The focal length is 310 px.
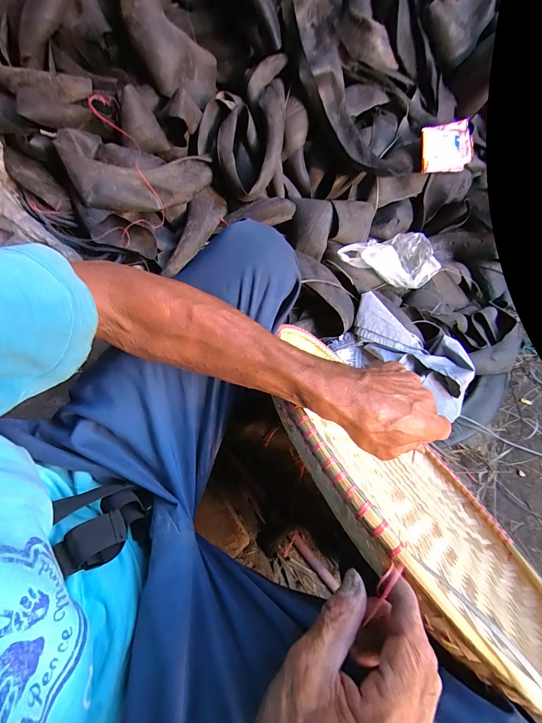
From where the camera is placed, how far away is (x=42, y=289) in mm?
210

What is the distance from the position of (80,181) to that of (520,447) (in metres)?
1.110

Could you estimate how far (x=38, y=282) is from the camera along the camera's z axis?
0.210m

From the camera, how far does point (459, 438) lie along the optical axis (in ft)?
2.345

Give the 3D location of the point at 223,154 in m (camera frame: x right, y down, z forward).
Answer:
(-0.109, -0.472, 0.705)

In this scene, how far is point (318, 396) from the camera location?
0.897ft

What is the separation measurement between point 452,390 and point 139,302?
2.193 feet

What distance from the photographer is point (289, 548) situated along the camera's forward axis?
2.068ft

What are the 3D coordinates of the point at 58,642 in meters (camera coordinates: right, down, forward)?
(-0.156, 0.206, 0.227)

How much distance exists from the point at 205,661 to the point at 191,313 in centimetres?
30.7

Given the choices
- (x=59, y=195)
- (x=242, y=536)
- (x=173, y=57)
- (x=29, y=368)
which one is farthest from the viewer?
(x=173, y=57)

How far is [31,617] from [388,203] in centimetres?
93.4

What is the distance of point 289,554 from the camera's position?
2.052ft

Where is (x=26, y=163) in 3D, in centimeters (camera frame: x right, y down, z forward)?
(-51.9, -42.0, 65.5)

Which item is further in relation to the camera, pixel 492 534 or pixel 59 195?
pixel 59 195

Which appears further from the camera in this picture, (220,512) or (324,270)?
(324,270)

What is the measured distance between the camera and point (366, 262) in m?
0.748

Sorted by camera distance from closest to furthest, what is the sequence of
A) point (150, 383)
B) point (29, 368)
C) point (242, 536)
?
1. point (29, 368)
2. point (150, 383)
3. point (242, 536)

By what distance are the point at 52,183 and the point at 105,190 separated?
0.120 meters

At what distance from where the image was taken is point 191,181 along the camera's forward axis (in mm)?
724

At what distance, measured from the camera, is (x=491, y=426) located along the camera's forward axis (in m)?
0.740

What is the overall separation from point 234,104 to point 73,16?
348 mm

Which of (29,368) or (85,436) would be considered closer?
(29,368)
